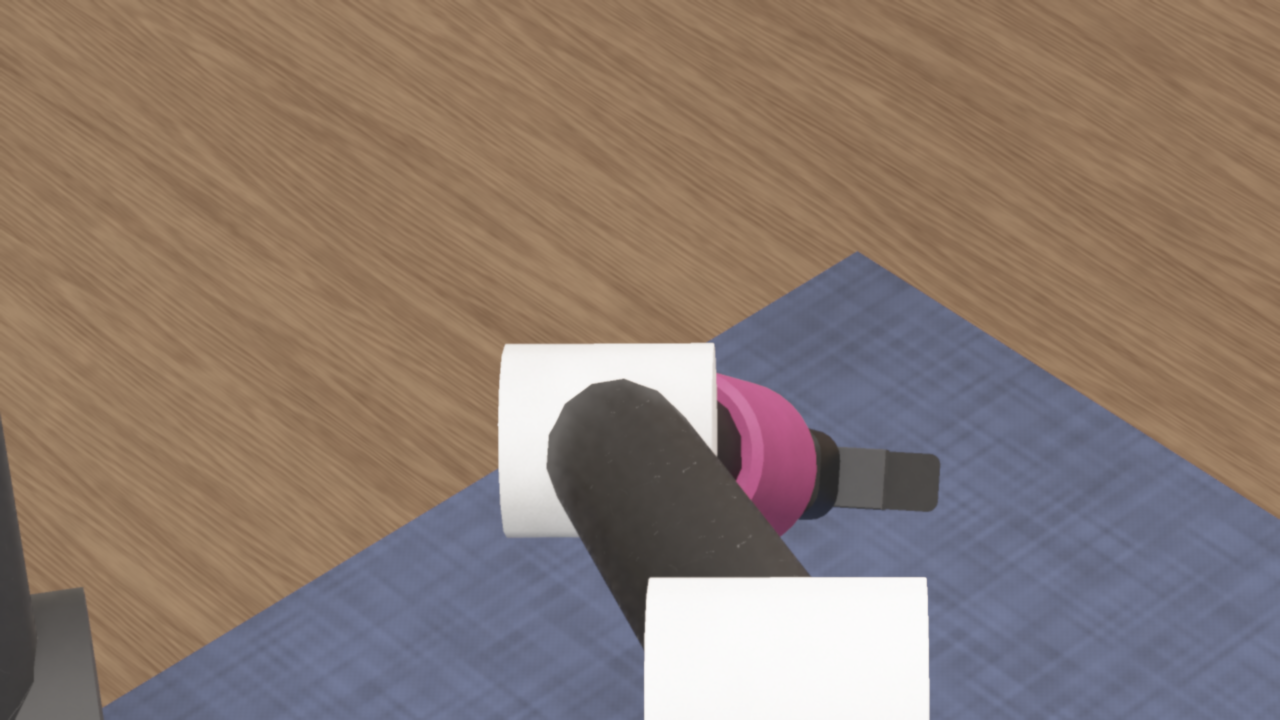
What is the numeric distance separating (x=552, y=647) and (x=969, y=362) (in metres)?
0.232

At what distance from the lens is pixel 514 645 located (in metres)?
1.706

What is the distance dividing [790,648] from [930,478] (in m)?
0.522

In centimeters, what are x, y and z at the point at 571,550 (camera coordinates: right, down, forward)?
(-2.7, 7.4, 174.6)

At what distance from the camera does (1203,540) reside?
5.704 ft

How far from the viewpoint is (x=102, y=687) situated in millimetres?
3029

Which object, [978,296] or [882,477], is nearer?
[882,477]

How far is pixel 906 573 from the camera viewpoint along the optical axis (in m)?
1.730

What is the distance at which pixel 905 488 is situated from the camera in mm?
1550

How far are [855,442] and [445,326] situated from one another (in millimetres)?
1541

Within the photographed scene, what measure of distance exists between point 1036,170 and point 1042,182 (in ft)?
0.051

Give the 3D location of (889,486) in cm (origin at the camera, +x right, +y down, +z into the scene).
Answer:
(8.6, 4.3, 155.1)

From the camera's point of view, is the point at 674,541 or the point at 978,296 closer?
the point at 674,541

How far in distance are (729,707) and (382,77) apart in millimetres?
2555

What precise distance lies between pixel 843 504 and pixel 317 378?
1.749 m

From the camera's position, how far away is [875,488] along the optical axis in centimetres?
154.7

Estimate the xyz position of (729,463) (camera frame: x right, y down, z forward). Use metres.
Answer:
(0.029, 0.033, 1.441)

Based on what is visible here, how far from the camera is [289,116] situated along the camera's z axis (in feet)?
11.543

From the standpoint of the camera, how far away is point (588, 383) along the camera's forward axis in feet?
4.499

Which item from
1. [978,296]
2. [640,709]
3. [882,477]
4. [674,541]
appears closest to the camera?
[674,541]

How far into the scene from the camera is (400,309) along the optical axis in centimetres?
332.9

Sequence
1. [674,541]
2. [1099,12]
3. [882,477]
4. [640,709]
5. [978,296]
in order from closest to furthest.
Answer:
[674,541], [882,477], [640,709], [978,296], [1099,12]
